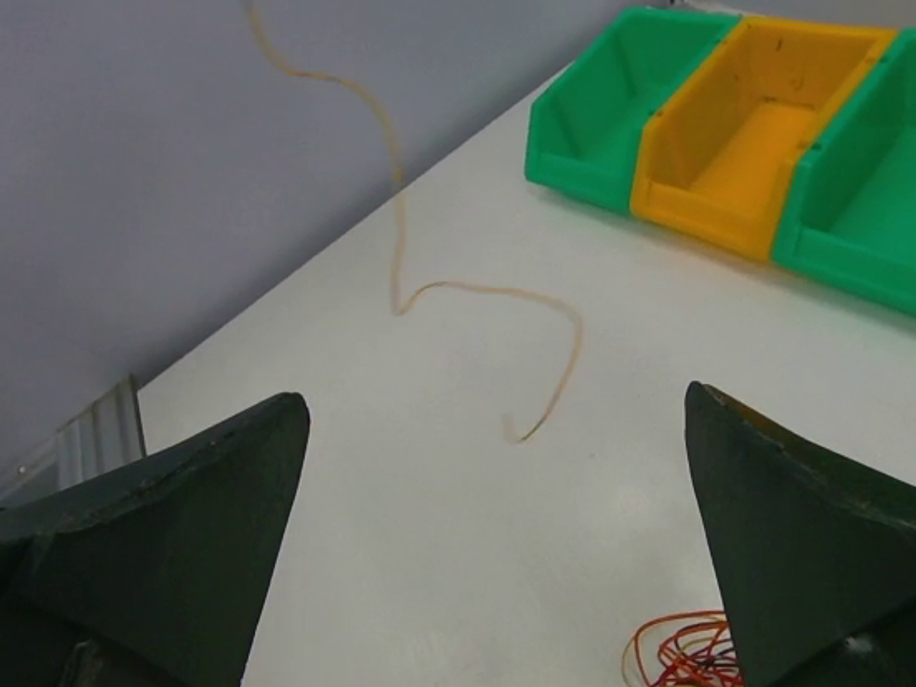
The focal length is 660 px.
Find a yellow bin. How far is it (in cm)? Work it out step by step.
Pixel: (721, 149)
Opposite edges: (683, 231), (804, 23)
Span in the image = sqrt((804 - 683)^2 + (231 - 23)^2) = 241 px
Physical span: about 18.4 cm
Distance = focal length * physical span / span in the image = 660 * 18.4 / 241 = 50.4 cm
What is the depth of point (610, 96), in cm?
60.5
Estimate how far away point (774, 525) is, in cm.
9.8
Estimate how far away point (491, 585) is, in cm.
40.2
